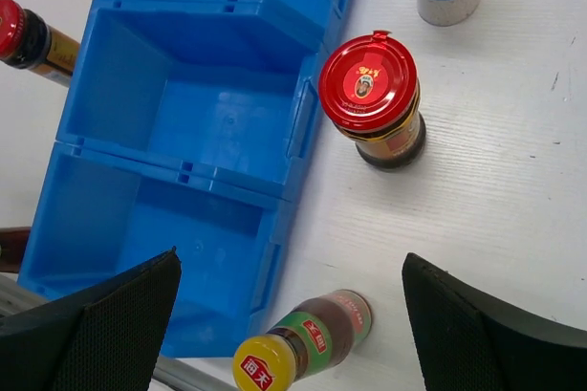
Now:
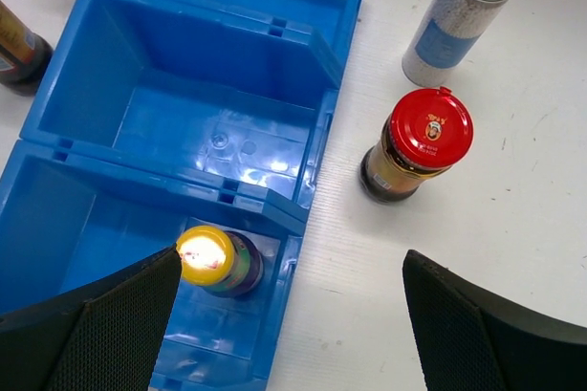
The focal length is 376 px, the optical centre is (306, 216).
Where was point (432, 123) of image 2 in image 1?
[363, 78]
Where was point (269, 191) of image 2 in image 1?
[219, 170]
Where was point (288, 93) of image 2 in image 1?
[282, 64]
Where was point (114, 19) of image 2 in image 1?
[124, 27]
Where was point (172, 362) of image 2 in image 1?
hidden
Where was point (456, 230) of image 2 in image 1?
[476, 199]
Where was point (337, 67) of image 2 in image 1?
[312, 28]
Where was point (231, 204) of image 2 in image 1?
[187, 183]
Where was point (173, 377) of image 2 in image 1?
hidden
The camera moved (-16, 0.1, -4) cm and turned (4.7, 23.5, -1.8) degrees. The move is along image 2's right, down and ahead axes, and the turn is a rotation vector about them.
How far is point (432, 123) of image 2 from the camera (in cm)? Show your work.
Match in image 1: (363, 78)
Lens distortion: small
With the camera's turn undone = (363, 78) rotated by (-4.7, -23.5, 1.8) degrees = (210, 109)
Parallax in x = 210 - 432 = -222 px
Pixels from centre = 210 - 306 = -96 px
Depth = (focal length * move right - pixels from centre * move ahead) / parallax = (376 * (-16) - (-96) * (-4)) / (-222) = (-6016 - 384) / (-222) = -6400 / (-222) = 28.8 cm
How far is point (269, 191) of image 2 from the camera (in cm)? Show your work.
Match in image 1: (219, 170)
Lens distortion: small
With the camera's turn undone = (219, 170) rotated by (-4.7, -23.5, 1.8) degrees = (31, 189)
Parallax in x = 31 - 269 = -238 px
Pixels from centre = 31 - 306 = -275 px
Depth = (focal length * move right - pixels from centre * move ahead) / parallax = (376 * (-16) - (-275) * (-4)) / (-238) = (-6016 - 1100) / (-238) = -7116 / (-238) = 29.9 cm
